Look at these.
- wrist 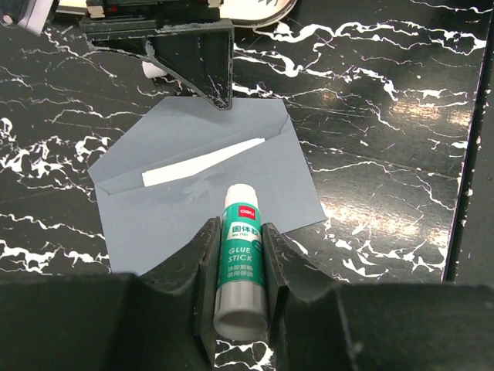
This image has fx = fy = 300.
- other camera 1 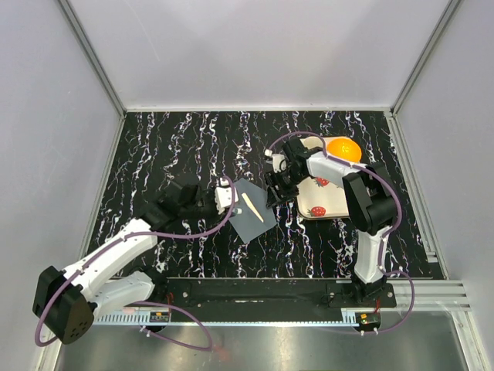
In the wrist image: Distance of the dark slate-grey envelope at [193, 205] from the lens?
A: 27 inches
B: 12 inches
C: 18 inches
B
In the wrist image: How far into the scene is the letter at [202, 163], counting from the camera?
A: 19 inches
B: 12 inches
B
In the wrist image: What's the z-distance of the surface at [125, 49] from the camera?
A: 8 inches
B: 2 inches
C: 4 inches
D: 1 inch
A
